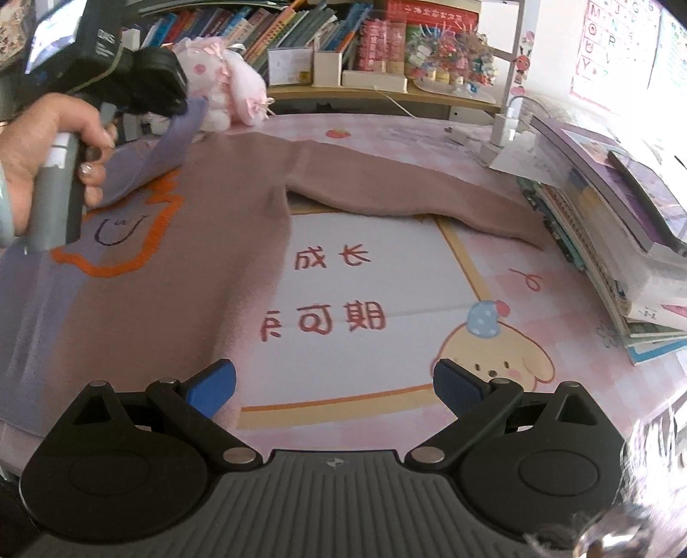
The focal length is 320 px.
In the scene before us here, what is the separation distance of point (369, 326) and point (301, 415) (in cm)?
7.9

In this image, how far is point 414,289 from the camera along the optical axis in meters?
0.25

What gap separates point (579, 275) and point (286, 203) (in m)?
0.31

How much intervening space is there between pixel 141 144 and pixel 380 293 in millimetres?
493

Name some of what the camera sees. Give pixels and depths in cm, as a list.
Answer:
- pink desk mat (378, 275): 25.5 cm

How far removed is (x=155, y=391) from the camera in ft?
0.26

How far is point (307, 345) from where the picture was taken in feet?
0.69

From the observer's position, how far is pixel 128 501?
0.121ft

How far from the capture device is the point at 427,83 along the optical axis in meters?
0.54

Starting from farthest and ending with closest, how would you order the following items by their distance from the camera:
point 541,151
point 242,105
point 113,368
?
point 242,105 → point 541,151 → point 113,368

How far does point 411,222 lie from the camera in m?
0.30

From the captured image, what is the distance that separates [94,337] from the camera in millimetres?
195

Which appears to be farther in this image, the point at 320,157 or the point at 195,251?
the point at 320,157

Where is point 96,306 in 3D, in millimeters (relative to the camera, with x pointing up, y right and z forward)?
(-17, -197, 215)

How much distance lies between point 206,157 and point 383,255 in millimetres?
278

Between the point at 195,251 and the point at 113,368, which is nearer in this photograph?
the point at 113,368

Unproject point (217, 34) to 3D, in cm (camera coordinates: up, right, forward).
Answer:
(47.9, -22.0, 44.3)

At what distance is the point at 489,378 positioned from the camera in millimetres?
194
